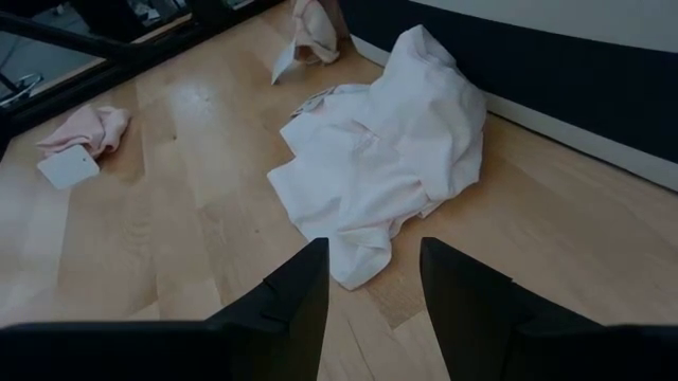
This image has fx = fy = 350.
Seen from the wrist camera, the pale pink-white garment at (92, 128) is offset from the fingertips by 30.8 cm left.
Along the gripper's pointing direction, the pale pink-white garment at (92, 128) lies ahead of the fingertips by 31.0 cm.
